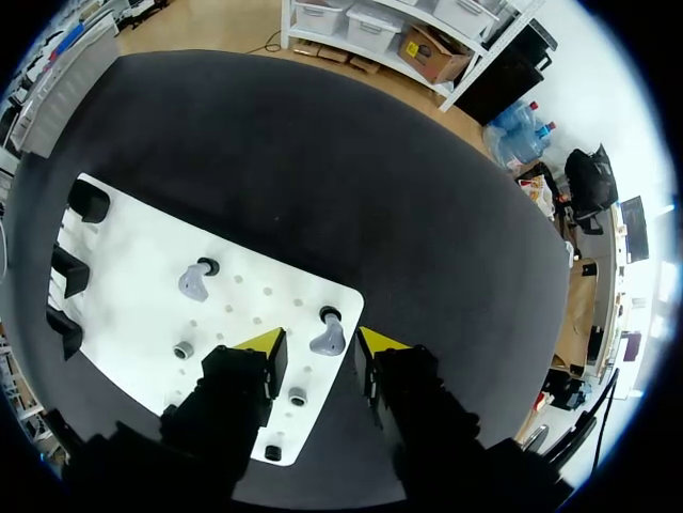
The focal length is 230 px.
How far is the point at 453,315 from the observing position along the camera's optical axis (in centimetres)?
15.5

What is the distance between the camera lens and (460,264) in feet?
0.53

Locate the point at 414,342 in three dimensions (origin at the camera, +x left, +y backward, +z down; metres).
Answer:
(-0.064, -0.148, 0.069)

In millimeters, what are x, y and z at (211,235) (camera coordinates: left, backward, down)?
(74, -130, -9)

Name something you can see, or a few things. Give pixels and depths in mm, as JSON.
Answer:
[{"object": "small peg", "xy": [330, 314], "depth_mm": 123}, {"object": "earbud", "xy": [326, 340], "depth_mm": 101}]

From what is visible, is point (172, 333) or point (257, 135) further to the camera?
point (257, 135)

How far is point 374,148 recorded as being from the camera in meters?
0.16

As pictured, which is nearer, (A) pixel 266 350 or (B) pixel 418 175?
(A) pixel 266 350

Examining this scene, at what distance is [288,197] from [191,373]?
0.14 meters

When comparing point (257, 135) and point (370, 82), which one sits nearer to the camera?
point (257, 135)

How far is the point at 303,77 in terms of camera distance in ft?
0.54

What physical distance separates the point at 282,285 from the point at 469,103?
1698mm

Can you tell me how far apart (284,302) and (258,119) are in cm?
14.0

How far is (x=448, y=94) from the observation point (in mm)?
1001

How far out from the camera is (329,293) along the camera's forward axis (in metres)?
0.14

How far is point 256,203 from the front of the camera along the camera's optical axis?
14.4 cm

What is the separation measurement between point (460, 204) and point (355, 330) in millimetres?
136

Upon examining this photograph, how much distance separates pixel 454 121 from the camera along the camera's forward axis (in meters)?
1.14
